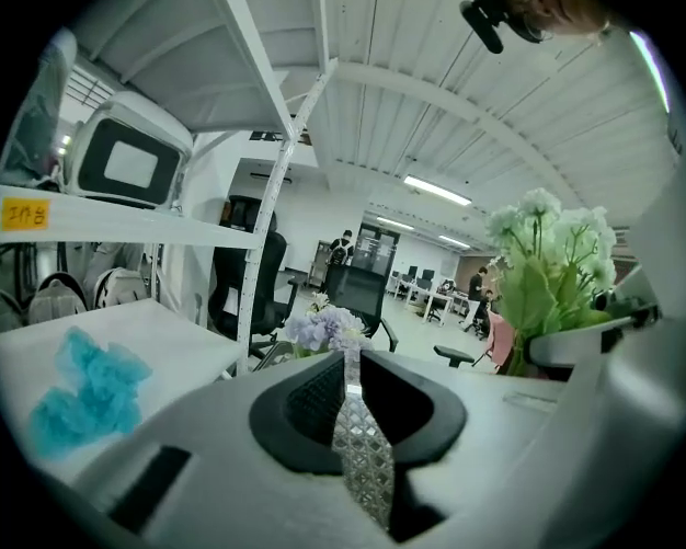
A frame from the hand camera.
- the purple flowers seen at 321,328 observed depth: 0.24 meters
- farther-by the surface at 293,219 vs the surface at 386,152: 1.51 meters
- measured distance the surface at 400,264 to the purple flowers seen at 321,328: 4.26 meters
- nearer item, the surface at 334,313 vs the surface at 400,264: The surface at 334,313
